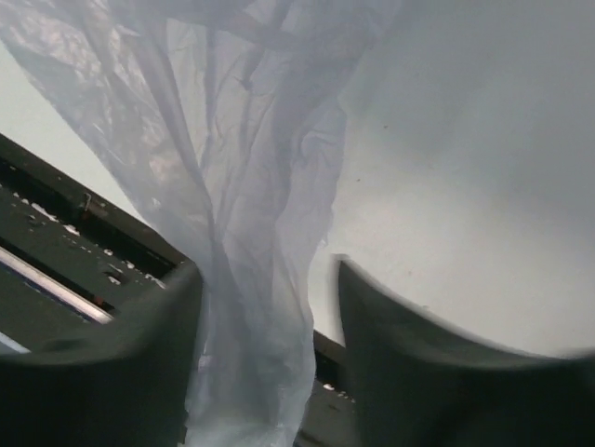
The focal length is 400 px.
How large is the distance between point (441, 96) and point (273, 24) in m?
0.10

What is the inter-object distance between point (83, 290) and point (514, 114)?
29.8 centimetres

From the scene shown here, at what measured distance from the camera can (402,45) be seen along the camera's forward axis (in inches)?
8.38

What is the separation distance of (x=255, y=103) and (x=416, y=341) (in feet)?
0.59

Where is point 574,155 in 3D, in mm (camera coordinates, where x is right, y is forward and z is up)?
(146, 219, 36)

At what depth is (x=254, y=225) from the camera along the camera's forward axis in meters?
0.24

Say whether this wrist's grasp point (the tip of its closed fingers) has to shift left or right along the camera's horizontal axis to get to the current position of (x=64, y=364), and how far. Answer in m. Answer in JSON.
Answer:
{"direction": "left", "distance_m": 0.023}

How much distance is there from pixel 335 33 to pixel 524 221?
0.15 m

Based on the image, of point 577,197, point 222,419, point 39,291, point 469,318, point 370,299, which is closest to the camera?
point 370,299

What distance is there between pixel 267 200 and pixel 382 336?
16.3 centimetres

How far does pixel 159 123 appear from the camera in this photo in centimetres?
23.9

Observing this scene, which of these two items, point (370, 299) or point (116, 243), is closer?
point (370, 299)

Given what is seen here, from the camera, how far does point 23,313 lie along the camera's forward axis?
0.964 ft

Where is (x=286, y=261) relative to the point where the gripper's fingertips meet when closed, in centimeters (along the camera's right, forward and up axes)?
(0.4, 9.8, -0.6)

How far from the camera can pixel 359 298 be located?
0.11m

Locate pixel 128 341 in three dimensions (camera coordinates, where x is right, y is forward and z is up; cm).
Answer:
(-3.3, 7.6, -2.3)

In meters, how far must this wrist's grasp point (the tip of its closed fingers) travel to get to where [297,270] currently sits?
0.10

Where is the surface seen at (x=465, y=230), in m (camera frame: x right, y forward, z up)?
(0.097, 0.237, -0.004)

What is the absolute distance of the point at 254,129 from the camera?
0.762 feet

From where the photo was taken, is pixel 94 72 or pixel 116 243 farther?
pixel 116 243

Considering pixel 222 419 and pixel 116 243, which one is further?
pixel 116 243

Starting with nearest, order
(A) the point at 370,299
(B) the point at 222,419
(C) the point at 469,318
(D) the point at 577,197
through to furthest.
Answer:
(A) the point at 370,299 → (B) the point at 222,419 → (D) the point at 577,197 → (C) the point at 469,318

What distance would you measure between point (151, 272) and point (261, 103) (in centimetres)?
13.8

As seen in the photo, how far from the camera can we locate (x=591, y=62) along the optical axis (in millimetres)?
205

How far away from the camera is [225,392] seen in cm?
17.8

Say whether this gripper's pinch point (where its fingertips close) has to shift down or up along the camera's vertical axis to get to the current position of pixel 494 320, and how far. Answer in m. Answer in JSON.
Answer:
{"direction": "down", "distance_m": 0.043}

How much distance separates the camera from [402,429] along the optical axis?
0.08 m
